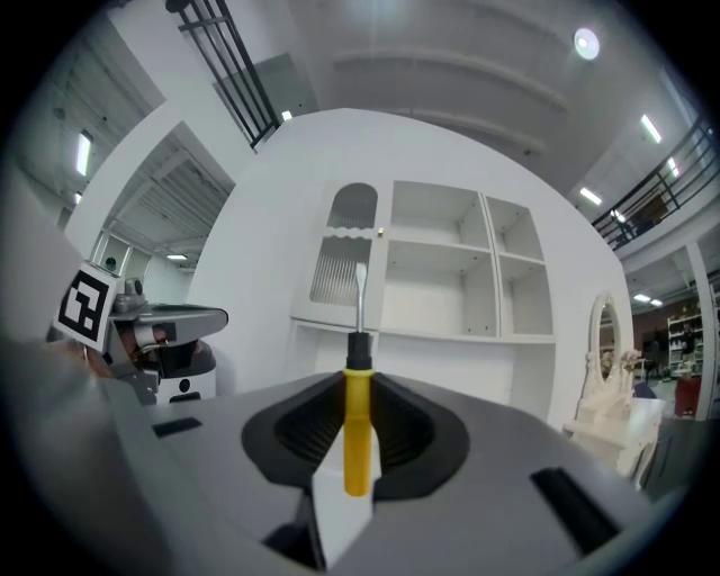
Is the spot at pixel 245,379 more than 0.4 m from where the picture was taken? yes
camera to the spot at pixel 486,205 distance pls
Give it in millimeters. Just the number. 594
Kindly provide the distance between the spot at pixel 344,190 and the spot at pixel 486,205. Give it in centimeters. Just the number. 61.8
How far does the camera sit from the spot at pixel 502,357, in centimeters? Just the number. 64.3
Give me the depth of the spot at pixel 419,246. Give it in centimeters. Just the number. 59.6
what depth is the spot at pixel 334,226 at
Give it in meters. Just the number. 0.605
